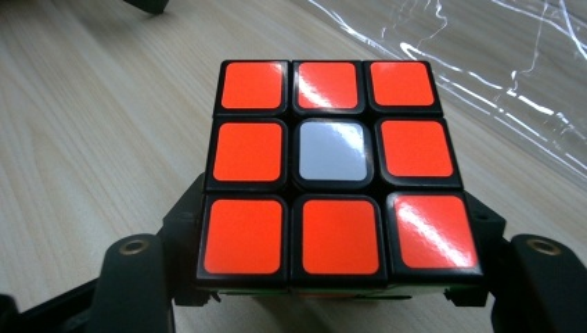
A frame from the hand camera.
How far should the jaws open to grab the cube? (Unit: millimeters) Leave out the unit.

17

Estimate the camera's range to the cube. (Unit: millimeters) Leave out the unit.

68

